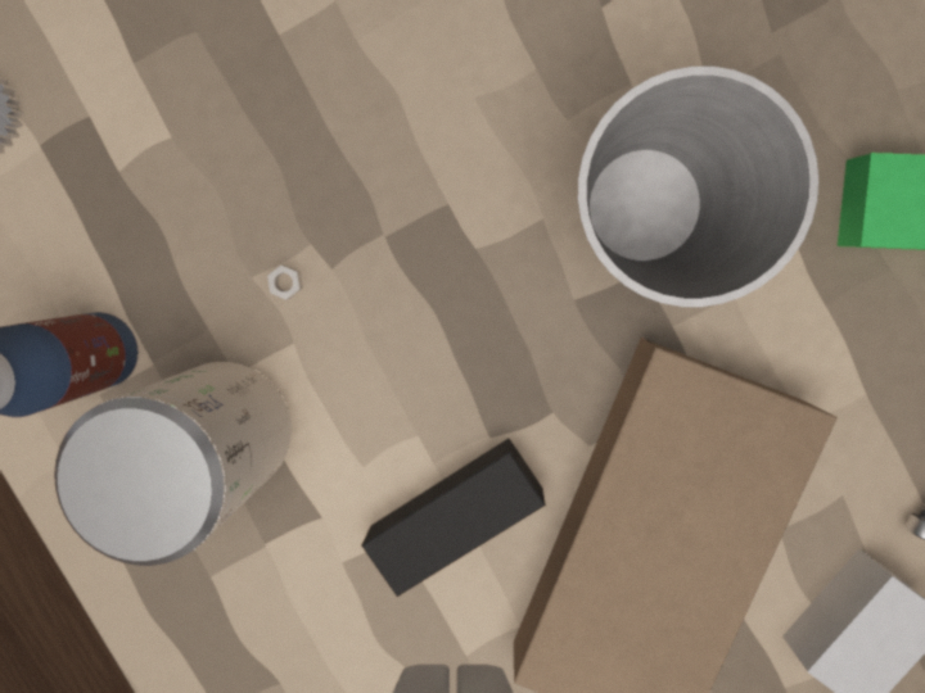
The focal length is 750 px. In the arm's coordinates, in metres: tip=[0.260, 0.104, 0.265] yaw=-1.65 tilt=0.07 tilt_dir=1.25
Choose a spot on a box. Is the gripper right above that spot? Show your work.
Box: at (668, 530)
Where the gripper would land: (491, 358)
Offset right in the picture ≈ 0.090 m
Offset up in the picture ≈ -0.079 m
Picture right, in the arm's axes = (cos(yaw), sin(yaw)) = (cos(-1.65), sin(-1.65)) = (-0.079, -0.997)
Picture up, in the arm's axes = (-sin(yaw), cos(yaw)) = (0.997, -0.079)
Move = offset right × picture right + offset up × picture up = 0.090 × (-0.079, -0.997) + (-0.079) × (0.997, -0.079) = (-0.086, -0.083) m
Target = tip + move = (0.260, 0.104) + (-0.086, -0.083) = (0.174, 0.021) m
Distance to move = √((-0.086)² + (-0.083)²) = 0.120 m
Lined up (within 0.02 m)? 0.120 ≥ 0.02, so no
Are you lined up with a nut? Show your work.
Nut: at (275, 281)
Where the gripper would land: (491, 358)
Offset right in the picture ≈ -0.118 m
Offset up in the picture ≈ 0.040 m
Picture right, in the arm's axes = (cos(yaw), sin(yaw)) = (cos(-1.65), sin(-1.65)) = (-0.079, -0.997)
Picture up, in the arm's axes = (-sin(yaw), cos(yaw)) = (0.997, -0.079)
Move = offset right × picture right + offset up × picture up = -0.118 × (-0.079, -0.997) + 0.040 × (0.997, -0.079) = (0.049, 0.114) m
Target = tip + move = (0.260, 0.104) + (0.049, 0.114) = (0.309, 0.218) m
Distance to move = √(0.049² + 0.114²) = 0.124 m
Lined up (within 0.02 m)? 0.124 ≥ 0.02, so no
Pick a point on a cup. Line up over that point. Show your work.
Cup: at (698, 186)
Where the gripper would land: (491, 358)
Offset right in the picture ≈ 0.105 m
Offset up in the picture ≈ 0.092 m
Picture right, in the arm's axes = (cos(yaw), sin(yaw)) = (cos(-1.65), sin(-1.65)) = (-0.079, -0.997)
Picture up, in the arm's axes = (-sin(yaw), cos(yaw)) = (0.997, -0.079)
Move = offset right × picture right + offset up × picture up = 0.105 × (-0.079, -0.997) + 0.092 × (0.997, -0.079) = (0.083, -0.112) m
Target = tip + move = (0.260, 0.104) + (0.083, -0.112) = (0.343, -0.008) m
Distance to move = √(0.083² + (-0.112)²) = 0.139 m
Lined up before the move (within 0.02 m)? 0.139 ≥ 0.02, so no
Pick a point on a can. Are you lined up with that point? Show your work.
Can: at (170, 461)
Where the gripper would land: (491, 358)
Offset right in the picture ≈ -0.131 m
Offset up in the picture ≈ -0.030 m
Picture right, in the arm's axes = (cos(yaw), sin(yaw)) = (cos(-1.65), sin(-1.65)) = (-0.079, -0.997)
Picture up, in the arm's axes = (-sin(yaw), cos(yaw)) = (0.997, -0.079)
Move = offset right × picture right + offset up × picture up = -0.131 × (-0.079, -0.997) + (-0.030) × (0.997, -0.079) = (-0.020, 0.133) m
Target = tip + move = (0.260, 0.104) + (-0.020, 0.133) = (0.240, 0.237) m
Distance to move = √((-0.020)² + 0.133²) = 0.134 m
Lined up (within 0.02 m)? 0.134 ≥ 0.02, so no
